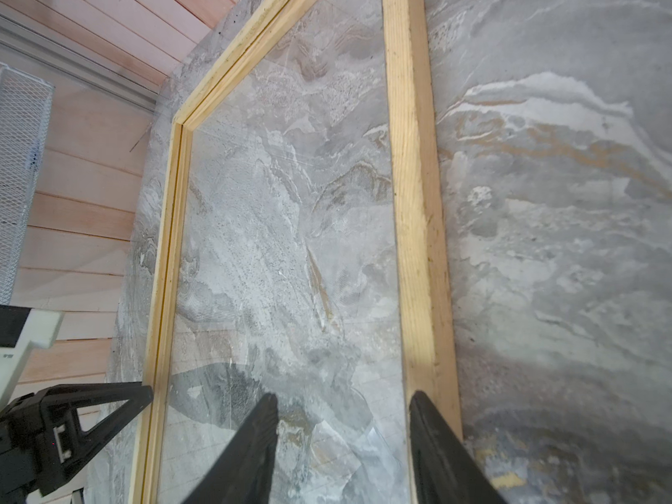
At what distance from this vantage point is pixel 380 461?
131 millimetres

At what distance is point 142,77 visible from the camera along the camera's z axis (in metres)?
0.512

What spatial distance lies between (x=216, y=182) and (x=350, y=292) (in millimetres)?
211

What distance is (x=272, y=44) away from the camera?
249 millimetres

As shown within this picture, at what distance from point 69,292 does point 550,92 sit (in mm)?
726

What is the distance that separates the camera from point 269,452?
84mm

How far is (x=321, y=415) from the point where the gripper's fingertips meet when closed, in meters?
0.074

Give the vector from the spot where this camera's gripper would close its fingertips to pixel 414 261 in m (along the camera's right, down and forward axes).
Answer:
(0.031, -0.045, 0.020)

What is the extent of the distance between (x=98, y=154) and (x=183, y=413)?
509 mm

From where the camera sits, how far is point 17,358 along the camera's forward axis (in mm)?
234

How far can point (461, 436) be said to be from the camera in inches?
4.22

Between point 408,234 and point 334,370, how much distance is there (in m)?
0.085

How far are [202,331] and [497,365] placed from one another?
0.254 metres

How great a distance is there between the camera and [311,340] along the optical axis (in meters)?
0.172

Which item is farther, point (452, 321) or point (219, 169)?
point (219, 169)

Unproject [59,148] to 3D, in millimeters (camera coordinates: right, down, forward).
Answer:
(-484, -172, 502)

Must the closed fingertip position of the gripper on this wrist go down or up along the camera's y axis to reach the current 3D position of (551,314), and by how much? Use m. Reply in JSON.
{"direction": "up", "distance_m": 0.029}

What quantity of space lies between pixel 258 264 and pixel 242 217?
0.163 ft

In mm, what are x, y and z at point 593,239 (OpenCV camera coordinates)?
(84, -4, 90)

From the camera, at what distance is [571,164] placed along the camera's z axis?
3.77 inches

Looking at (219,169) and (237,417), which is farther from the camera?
(219,169)

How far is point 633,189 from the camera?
0.085 m

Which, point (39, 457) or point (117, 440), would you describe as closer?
point (39, 457)

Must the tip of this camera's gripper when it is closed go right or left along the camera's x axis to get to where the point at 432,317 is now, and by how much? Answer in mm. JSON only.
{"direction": "right", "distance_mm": 36}

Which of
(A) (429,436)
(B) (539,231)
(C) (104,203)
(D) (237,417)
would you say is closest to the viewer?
(A) (429,436)

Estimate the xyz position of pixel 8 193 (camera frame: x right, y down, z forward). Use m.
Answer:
(-0.442, -0.074, 0.388)

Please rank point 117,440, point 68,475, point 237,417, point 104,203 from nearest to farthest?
point 237,417, point 68,475, point 117,440, point 104,203
